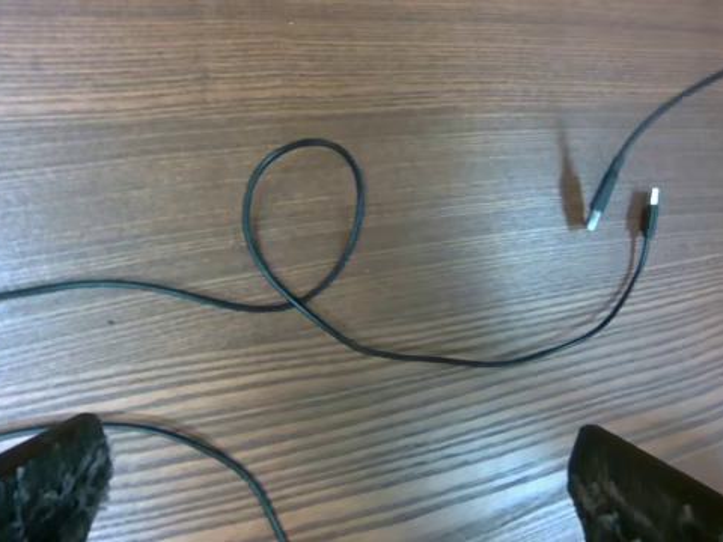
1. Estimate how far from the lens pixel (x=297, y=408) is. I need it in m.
Approx. 0.266m.
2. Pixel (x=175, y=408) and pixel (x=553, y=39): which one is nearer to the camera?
Pixel (x=175, y=408).
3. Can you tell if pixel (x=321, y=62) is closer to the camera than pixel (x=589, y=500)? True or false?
False.
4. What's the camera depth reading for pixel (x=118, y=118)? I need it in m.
Approx. 0.232m.
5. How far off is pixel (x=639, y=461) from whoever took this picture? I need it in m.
Approx. 0.077m.
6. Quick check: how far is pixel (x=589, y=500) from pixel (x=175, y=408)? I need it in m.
Approx. 0.207m.
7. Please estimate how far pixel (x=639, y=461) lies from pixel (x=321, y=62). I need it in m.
Approx. 0.248m.
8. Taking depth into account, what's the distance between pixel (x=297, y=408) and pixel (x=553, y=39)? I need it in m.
Approx. 0.285m.
